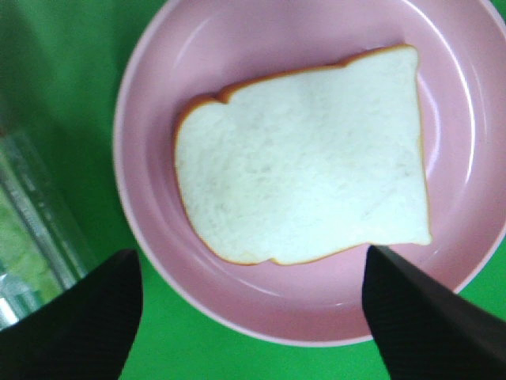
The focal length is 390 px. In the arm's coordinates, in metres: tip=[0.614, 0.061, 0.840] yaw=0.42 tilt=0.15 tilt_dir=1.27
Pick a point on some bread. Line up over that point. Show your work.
Bread: at (299, 166)
Where the gripper would land: (232, 194)
Error right in the picture ≈ 0.034 m
Error up in the picture ≈ 0.014 m
Picture right, in the arm's axes = (cos(yaw), sin(yaw)) = (cos(0.42), sin(0.42)) = (0.913, 0.408)
Picture up, in the arm's axes = (-sin(yaw), cos(yaw)) = (-0.408, 0.913)
Move = error right × picture right + error up × picture up = 0.034 × (0.913, 0.408) + 0.014 × (-0.408, 0.913) = (0.025, 0.027) m
Target = tip + move = (0.614, 0.061) + (0.025, 0.027) = (0.639, 0.088) m
Distance to move = √(0.025² + 0.027²) = 0.037 m
Already lined up (within 0.02 m)? 0.037 ≥ 0.02, so no
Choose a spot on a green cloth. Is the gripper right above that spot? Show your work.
Green cloth: at (66, 49)
Where the gripper would land: (232, 194)
Error right in the picture ≈ -0.083 m
Error up in the picture ≈ 0.069 m
Picture right, in the arm's axes = (cos(yaw), sin(yaw)) = (cos(0.42), sin(0.42)) = (0.913, 0.408)
Picture up, in the arm's axes = (-sin(yaw), cos(yaw)) = (-0.408, 0.913)
Move = error right × picture right + error up × picture up = -0.083 × (0.913, 0.408) + 0.069 × (-0.408, 0.913) = (-0.104, 0.029) m
Target = tip + move = (0.614, 0.061) + (-0.104, 0.029) = (0.510, 0.090) m
Distance to move = √((-0.104)² + 0.029²) = 0.108 m
Lined up (within 0.02 m)? 0.108 ≥ 0.02, so no
